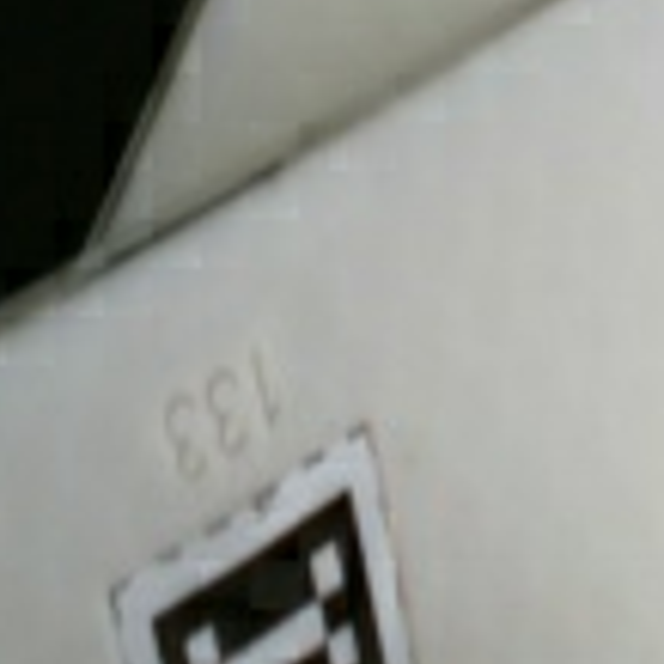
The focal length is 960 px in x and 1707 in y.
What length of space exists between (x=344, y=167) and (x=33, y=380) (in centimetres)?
2.9

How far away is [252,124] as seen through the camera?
0.12 m

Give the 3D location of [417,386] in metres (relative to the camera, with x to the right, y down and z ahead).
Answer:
(0.008, 0.003, 0.094)

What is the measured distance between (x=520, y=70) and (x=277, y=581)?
0.04 meters

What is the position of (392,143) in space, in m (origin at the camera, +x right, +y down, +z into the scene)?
(0.006, -0.010, 0.090)

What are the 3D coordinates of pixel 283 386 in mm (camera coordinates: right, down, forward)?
(-5, 3, 92)

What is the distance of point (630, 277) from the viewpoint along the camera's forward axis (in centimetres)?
9.5

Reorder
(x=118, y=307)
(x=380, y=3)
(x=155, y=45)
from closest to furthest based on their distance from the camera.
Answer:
(x=118, y=307) < (x=380, y=3) < (x=155, y=45)

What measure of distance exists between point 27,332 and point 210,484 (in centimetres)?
1.8

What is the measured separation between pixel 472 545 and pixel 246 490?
0.075 ft

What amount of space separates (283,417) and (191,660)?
0.01 m

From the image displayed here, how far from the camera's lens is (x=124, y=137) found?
0.25 m

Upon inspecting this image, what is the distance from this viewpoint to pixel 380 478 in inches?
3.71

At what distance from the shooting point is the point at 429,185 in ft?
0.30

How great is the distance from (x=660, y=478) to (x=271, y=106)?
2.12 inches

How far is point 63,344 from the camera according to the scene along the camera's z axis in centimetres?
8.9

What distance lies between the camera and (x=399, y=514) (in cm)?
9.5

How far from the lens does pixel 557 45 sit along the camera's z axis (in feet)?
0.30

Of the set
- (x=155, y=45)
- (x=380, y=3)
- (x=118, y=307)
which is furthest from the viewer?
(x=155, y=45)

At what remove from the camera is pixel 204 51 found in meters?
0.12

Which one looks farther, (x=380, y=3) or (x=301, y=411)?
(x=380, y=3)

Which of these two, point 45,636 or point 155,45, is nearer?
point 45,636

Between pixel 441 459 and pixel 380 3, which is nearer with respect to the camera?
pixel 441 459
